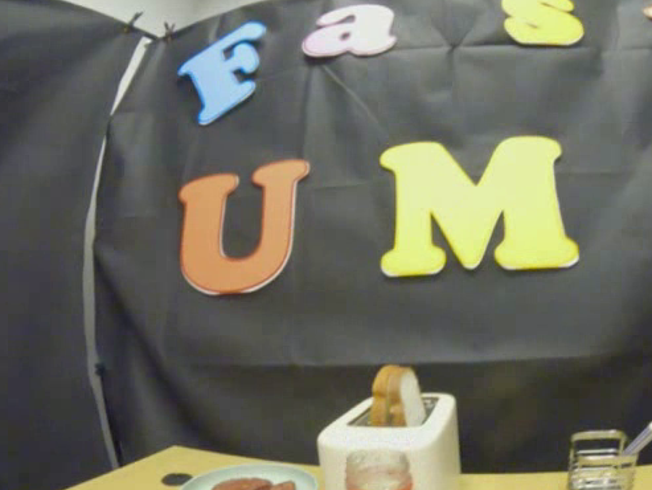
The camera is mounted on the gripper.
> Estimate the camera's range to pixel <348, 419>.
Pixel <348, 419> lies at roughly 439 millimeters from the camera.
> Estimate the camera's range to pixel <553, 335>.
Pixel <553, 335> lies at roughly 584 millimeters from the camera.
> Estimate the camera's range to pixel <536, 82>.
Pixel <536, 82> lies at roughly 753 millimeters from the camera.
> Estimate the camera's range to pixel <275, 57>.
Pixel <275, 57> lies at roughly 1050 millimeters from the camera.
